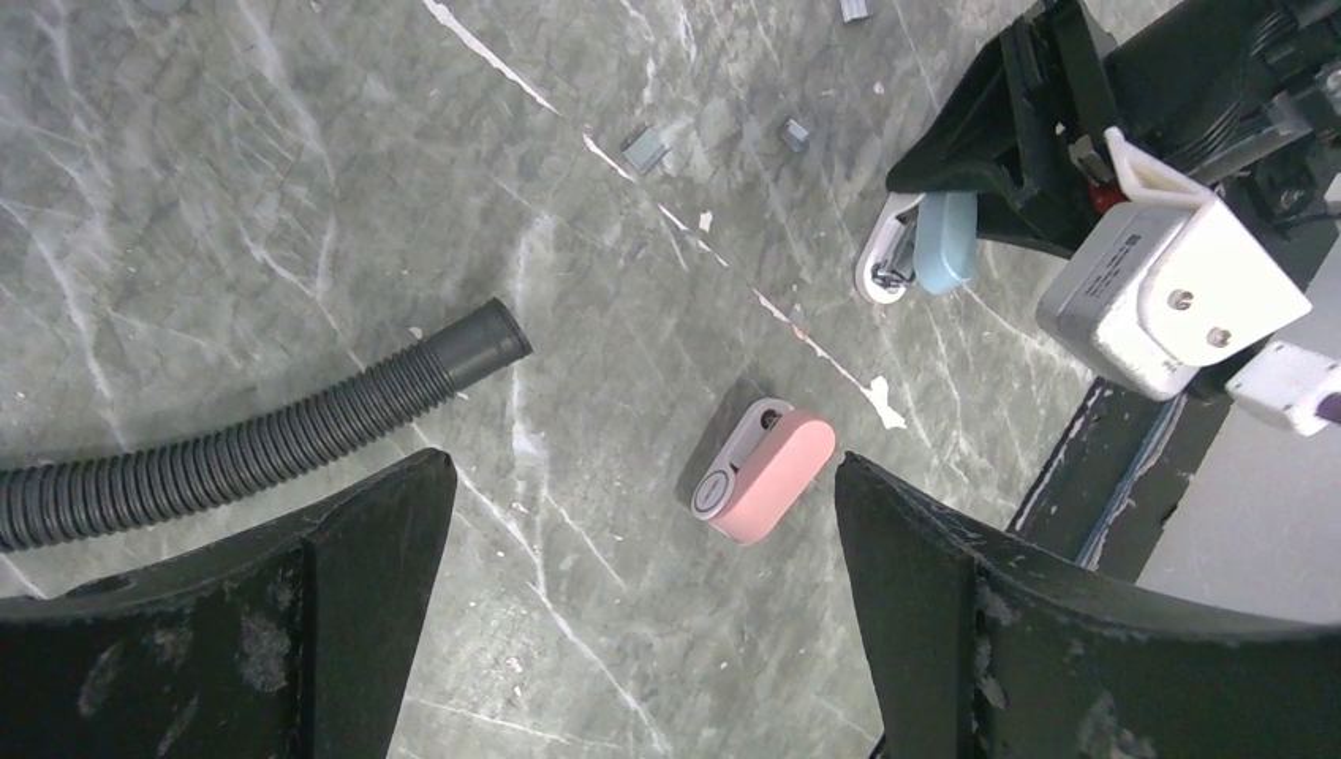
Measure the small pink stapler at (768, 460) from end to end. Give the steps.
Actual size: about 6.1 cm
Edges: (720, 530), (804, 411)
Size in the image = sqrt((804 - 720)^2 + (530 - 411)^2) = 146 px
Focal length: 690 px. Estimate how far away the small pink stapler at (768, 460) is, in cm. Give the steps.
Depth = focal length * actual size / size in the image = 690 * 6.1 / 146 = 28.8 cm
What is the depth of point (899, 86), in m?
0.327
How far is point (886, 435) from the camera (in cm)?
35.0
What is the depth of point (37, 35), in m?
0.206
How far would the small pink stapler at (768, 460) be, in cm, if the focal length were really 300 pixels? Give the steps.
Depth = focal length * actual size / size in the image = 300 * 6.1 / 146 = 12.5 cm
